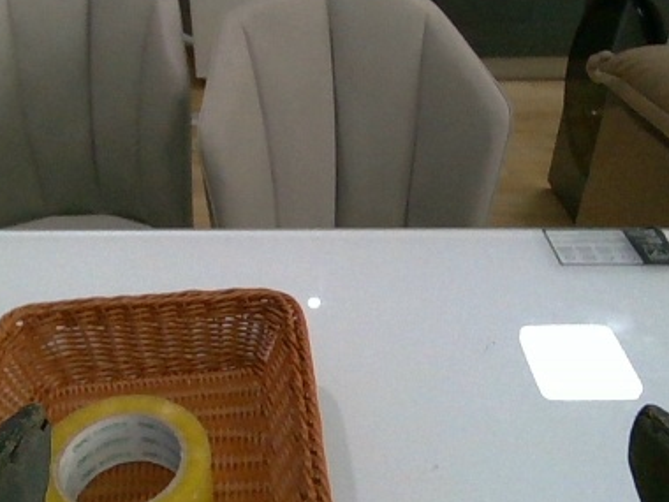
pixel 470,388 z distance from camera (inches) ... 23.7
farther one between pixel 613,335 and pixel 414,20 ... pixel 414,20
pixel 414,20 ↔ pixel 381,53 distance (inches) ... 2.6
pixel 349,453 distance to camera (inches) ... 20.7
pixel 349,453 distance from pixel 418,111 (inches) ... 26.1
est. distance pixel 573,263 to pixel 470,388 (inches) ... 9.7
